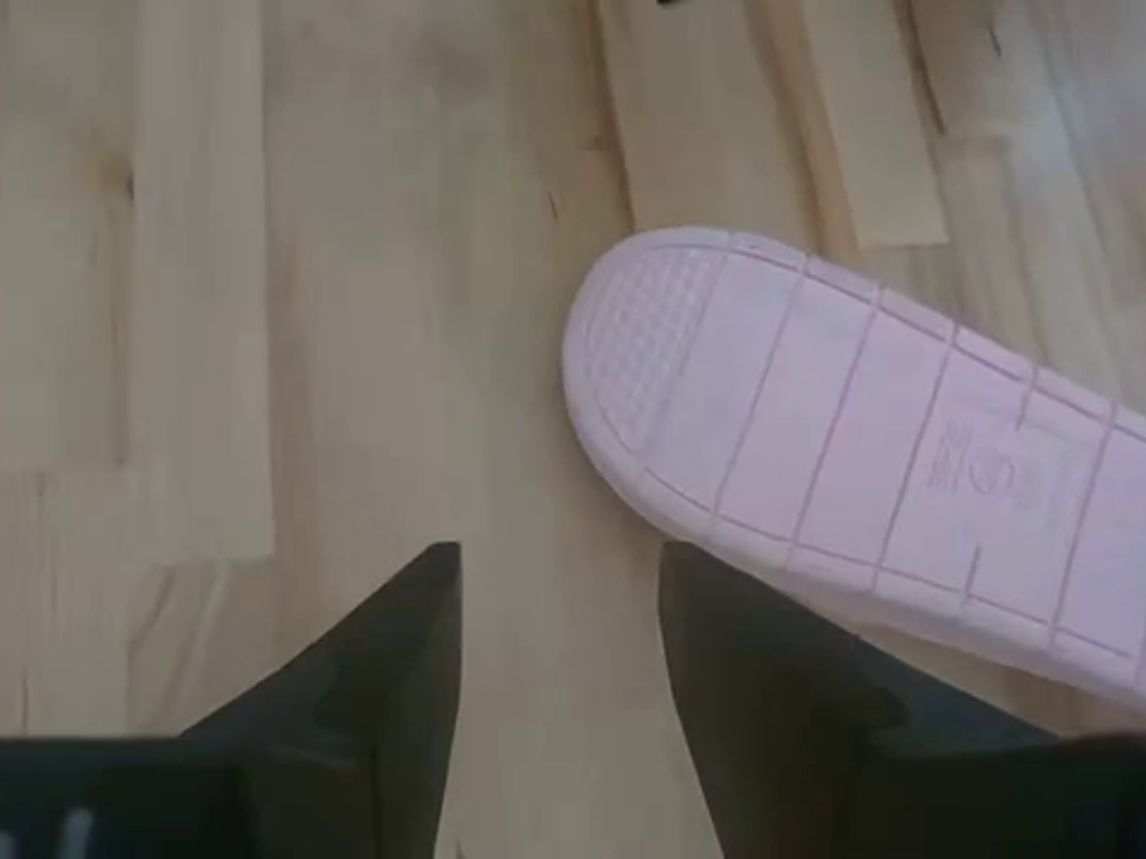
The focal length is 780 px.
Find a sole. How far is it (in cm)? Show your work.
Location: (886, 454)
Opposite edges: (873, 619), (997, 343)
Size in pixels = √((997 − 873)² + (619 − 343)²) = 303 px
Real size ≈ 9.2 cm
Distance = focal length × real size / size in pixels = 780 × 9.2 / 303 = 23.7 cm
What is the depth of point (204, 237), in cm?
27.9
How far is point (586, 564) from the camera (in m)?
0.266
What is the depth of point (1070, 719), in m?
0.274
